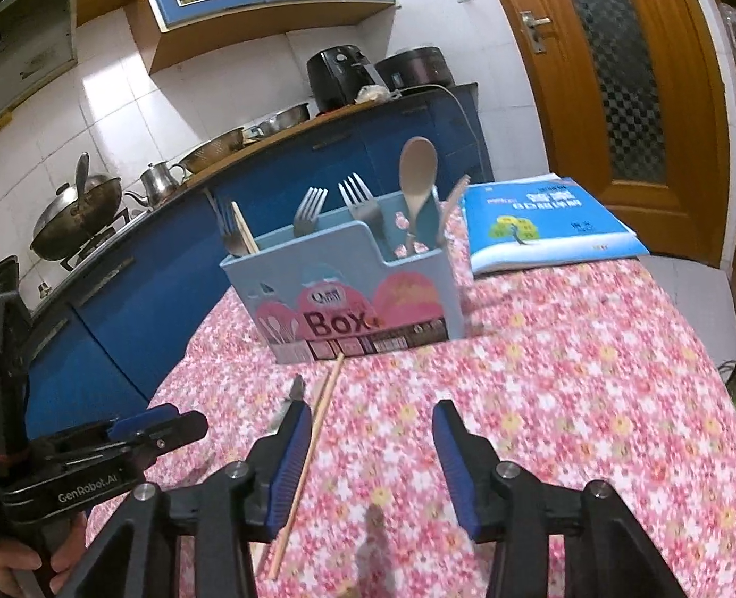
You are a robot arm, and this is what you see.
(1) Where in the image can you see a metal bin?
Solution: I can't see the metal bin here.
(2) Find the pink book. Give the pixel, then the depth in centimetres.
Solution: I don't see a pink book.
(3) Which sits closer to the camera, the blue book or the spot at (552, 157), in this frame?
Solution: the blue book
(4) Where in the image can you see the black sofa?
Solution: I can't answer that: there isn't a black sofa in the photo.
